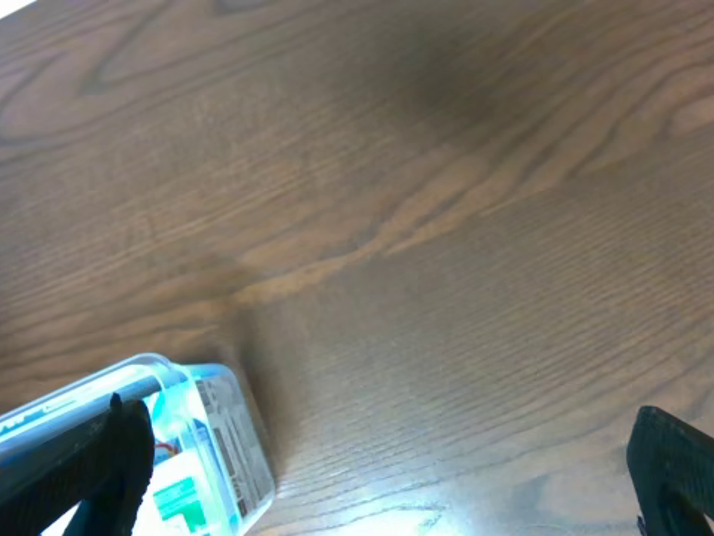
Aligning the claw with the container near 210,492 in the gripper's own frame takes 0.11 meters left and 0.17 meters down.
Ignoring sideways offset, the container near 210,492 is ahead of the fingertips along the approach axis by 0.14 meters.
